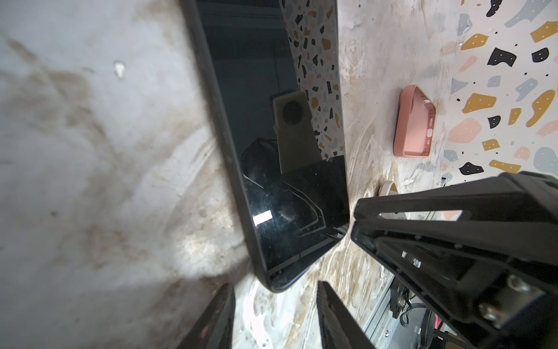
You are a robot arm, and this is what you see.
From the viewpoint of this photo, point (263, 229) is 0.095 m away.
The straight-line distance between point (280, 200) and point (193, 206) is 0.041 m.
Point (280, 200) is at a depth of 0.099 m.
